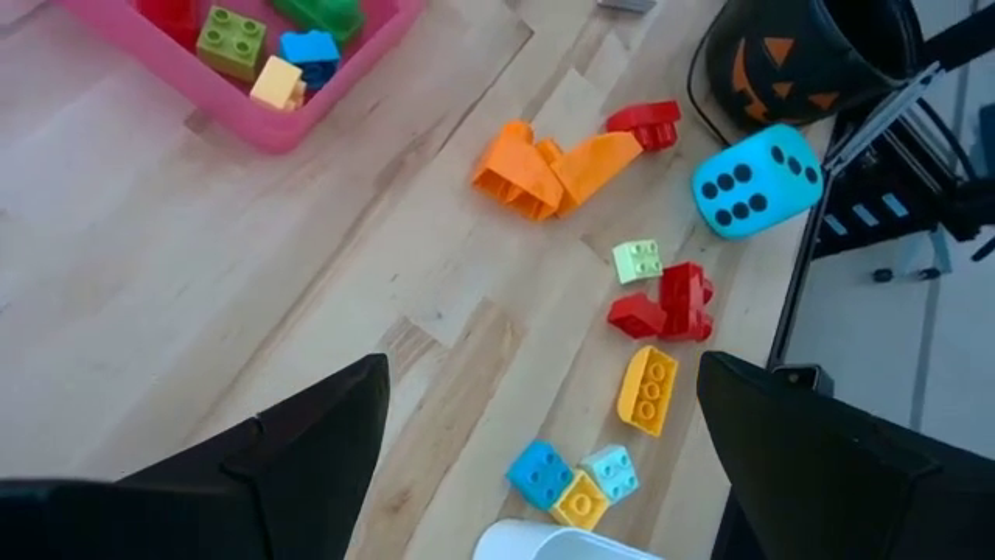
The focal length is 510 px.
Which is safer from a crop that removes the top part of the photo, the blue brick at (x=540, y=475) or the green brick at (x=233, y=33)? the blue brick
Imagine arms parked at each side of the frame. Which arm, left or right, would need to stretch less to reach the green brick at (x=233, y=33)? left
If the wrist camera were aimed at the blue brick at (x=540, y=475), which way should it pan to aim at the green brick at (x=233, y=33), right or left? left
